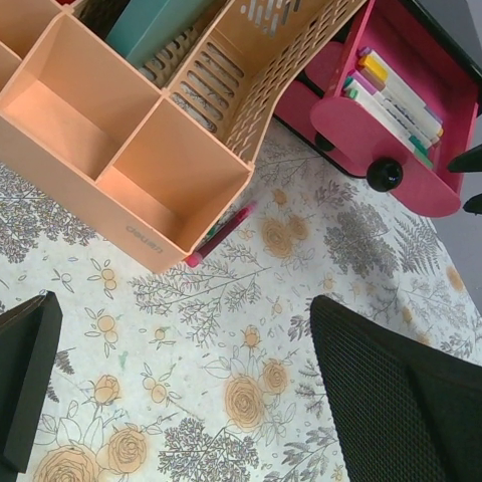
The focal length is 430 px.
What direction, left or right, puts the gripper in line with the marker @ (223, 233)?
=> right
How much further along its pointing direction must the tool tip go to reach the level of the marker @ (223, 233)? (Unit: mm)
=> 178
